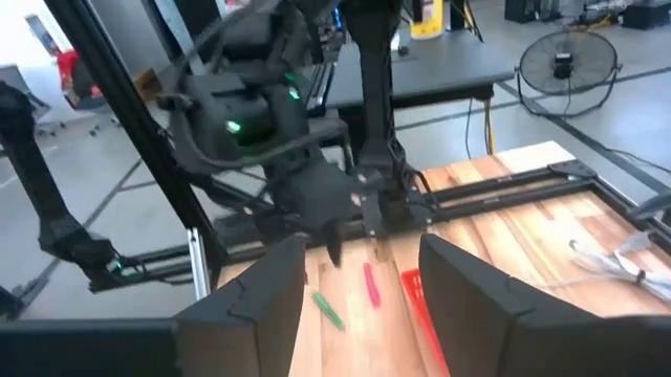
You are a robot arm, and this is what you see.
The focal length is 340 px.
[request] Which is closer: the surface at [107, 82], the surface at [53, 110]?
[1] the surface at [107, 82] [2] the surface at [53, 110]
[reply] 1
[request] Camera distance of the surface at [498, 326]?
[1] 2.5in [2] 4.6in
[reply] 1
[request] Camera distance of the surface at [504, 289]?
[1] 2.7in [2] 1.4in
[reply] 1
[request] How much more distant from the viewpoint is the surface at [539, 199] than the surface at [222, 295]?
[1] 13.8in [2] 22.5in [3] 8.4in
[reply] 2
